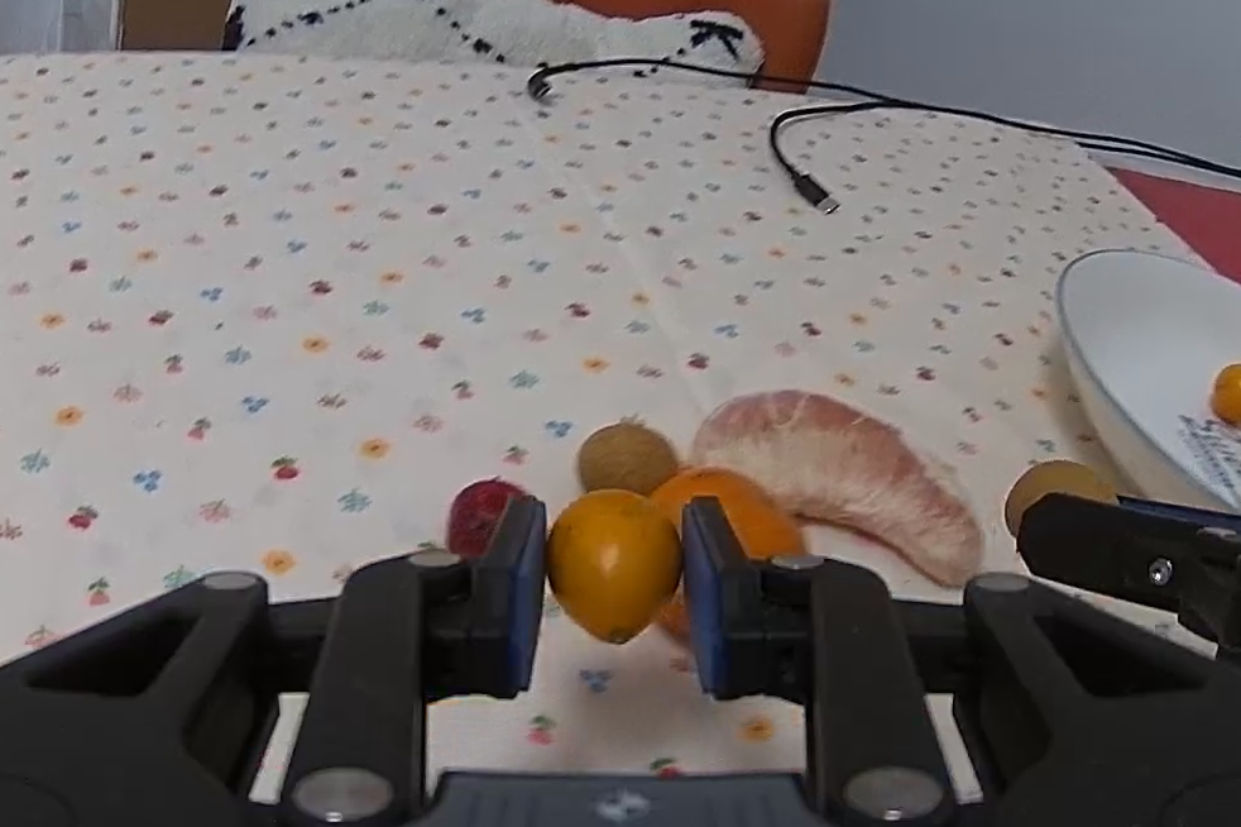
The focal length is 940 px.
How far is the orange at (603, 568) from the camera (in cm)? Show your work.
Actual size: about 2.2 cm
Endpoints: (565, 611), (657, 510)
Size in pixels = sqrt((657 - 565)^2 + (611 - 510)^2) = 137 px
Depth = focal length * actual size / size in pixels = 940 * 2.2 / 137 = 15.1 cm
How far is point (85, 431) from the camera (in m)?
0.23
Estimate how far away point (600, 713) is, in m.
0.20
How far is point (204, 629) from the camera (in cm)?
8.4
